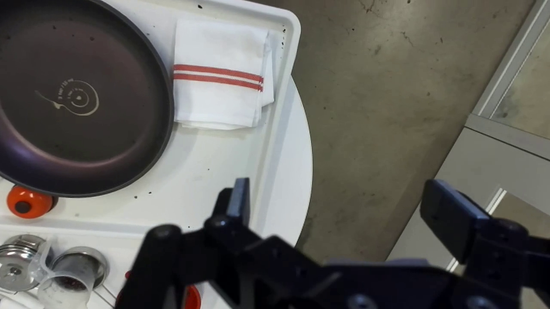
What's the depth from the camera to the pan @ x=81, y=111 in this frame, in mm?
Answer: About 516 mm
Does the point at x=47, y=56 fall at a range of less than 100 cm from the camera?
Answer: Yep
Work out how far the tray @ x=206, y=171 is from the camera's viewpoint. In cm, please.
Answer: About 59.5 cm
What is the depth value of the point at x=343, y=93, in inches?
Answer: About 50.8 in
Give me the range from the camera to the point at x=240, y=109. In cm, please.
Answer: About 53.5 cm
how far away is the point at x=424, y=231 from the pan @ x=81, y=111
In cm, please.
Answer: About 143.8 cm
